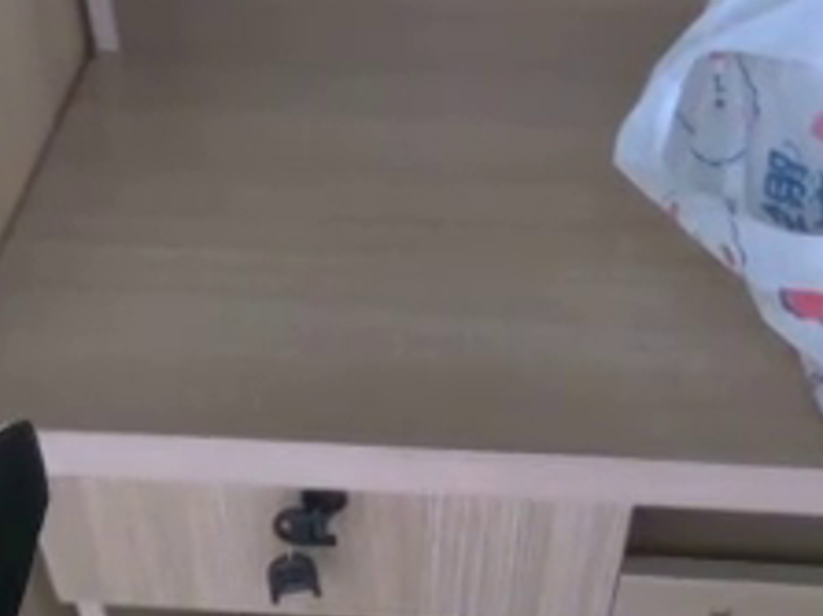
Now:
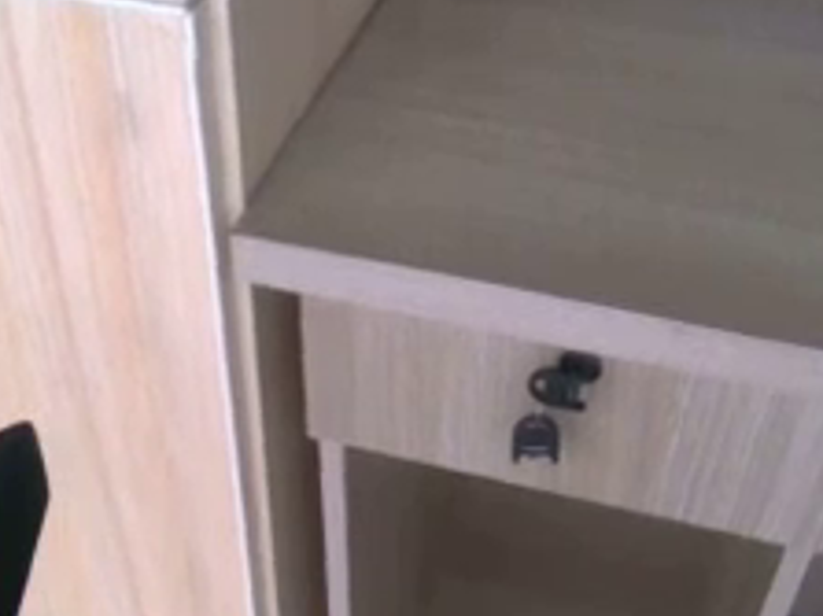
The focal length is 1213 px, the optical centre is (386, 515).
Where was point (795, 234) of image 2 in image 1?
[518, 326]
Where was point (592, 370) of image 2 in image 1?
[336, 502]
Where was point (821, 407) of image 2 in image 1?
[571, 506]
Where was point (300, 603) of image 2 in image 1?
out of view
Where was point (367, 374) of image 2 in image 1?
[106, 538]
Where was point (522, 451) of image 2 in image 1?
[281, 589]
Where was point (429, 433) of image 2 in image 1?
[185, 583]
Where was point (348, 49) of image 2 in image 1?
[30, 183]
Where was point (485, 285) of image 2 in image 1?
[206, 440]
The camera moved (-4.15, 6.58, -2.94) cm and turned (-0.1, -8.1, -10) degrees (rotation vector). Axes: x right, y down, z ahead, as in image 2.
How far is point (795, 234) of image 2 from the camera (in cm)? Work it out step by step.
In image 1: (518, 326)
Lens distortion: small
With the camera's turn undone = (518, 326) rotated by (0.1, 8.1, 10) degrees = (727, 360)
Shift in y = 360 - 234 = 126 px
Pixels from centre = 360 - 515 = -155 px
Depth = (focal length * move down - pixels from centre * move ahead) / shift = (1213 * 6.58 - (-155) * (-2.94)) / 126 = (7981.54 - 455.7) / 126 = 7525.84 / 126 = 59.7 cm
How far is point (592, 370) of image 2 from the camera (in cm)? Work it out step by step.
In image 1: (336, 502)
Lens distortion: small
With the camera's turn undone = (336, 502) rotated by (0.1, 8.1, 10) degrees = (510, 506)
Shift in y = 506 - 370 = 136 px
Pixels from centre = 506 - 515 = -9 px
Depth = (focal length * move down - pixels from centre * move ahead) / shift = (1213 * 6.58 - (-9) * (-2.94)) / 136 = (7981.54 - 26.46) / 136 = 7955.08 / 136 = 58.5 cm
